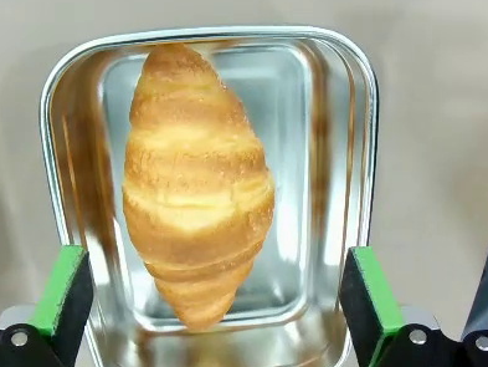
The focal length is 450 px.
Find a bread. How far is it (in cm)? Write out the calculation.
Position in the image: (198, 187)
Endpoints: (123, 186), (273, 186)
Apparent size = 273 - 123 = 150 px
True size ≈ 6.5 cm
Depth = focal length * true size / apparent size = 450 * 6.5 / 150 = 19.5 cm
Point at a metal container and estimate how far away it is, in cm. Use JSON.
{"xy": [303, 81], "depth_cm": 21.1}
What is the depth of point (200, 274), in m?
0.193
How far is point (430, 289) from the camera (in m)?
0.262
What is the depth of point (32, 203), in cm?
22.7
